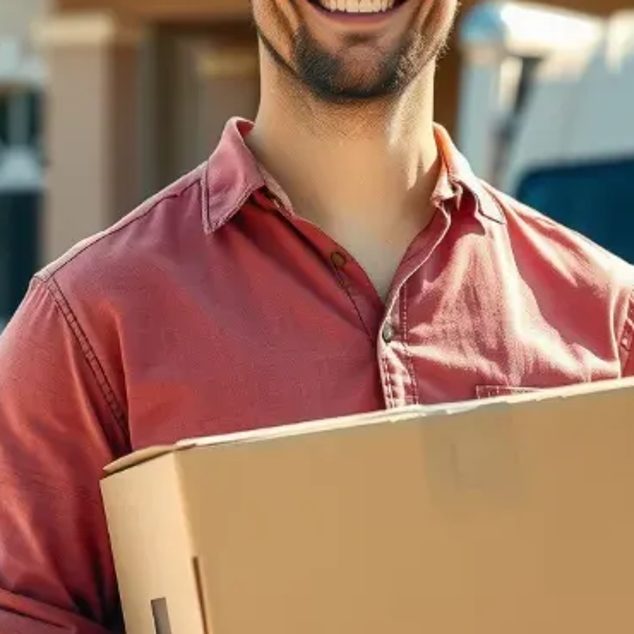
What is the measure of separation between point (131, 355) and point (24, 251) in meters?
12.6

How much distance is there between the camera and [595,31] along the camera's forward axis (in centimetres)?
668

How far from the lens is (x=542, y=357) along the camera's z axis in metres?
2.28

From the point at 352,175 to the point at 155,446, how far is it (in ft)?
1.51

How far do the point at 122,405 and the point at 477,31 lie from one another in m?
4.49

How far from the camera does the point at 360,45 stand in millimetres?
2203

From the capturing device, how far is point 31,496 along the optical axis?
7.10ft

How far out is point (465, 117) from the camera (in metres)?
6.65

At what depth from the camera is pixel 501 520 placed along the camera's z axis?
191cm

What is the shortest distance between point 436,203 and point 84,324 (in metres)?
0.39

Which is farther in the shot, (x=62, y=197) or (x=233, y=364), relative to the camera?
(x=62, y=197)

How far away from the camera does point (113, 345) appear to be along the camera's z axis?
7.14 feet

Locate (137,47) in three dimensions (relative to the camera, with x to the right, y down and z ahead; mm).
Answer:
(-995, -1499, 13156)

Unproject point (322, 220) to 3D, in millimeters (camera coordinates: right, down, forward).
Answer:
(6, -95, 2326)

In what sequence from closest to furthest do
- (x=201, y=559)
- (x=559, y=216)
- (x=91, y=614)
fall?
(x=201, y=559) → (x=91, y=614) → (x=559, y=216)

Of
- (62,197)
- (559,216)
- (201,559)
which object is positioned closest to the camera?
(201,559)

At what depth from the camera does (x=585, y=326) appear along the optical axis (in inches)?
92.1

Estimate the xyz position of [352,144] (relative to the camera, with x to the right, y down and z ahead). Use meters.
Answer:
(0.03, -0.17, 2.31)

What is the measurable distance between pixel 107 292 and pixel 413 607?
0.47 m

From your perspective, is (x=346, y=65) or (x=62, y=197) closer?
(x=346, y=65)

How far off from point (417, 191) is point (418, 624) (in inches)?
23.6

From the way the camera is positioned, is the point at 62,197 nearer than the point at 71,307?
No

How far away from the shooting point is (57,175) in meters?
13.2
